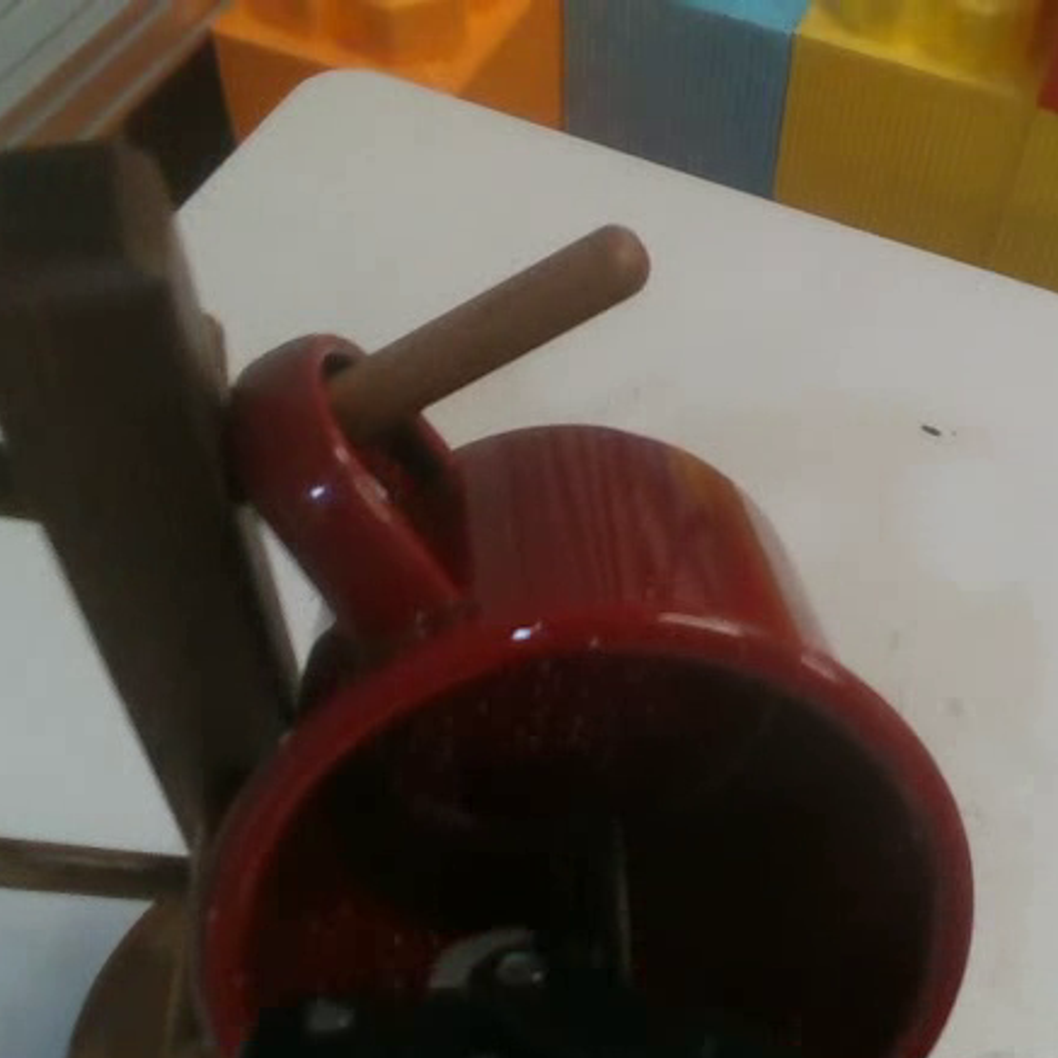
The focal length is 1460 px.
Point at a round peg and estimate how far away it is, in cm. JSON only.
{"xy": [504, 313], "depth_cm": 18.0}
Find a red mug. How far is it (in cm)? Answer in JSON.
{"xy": [640, 729], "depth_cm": 23.6}
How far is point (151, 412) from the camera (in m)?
0.171
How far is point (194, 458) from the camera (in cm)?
18.1
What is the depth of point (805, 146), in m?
0.956
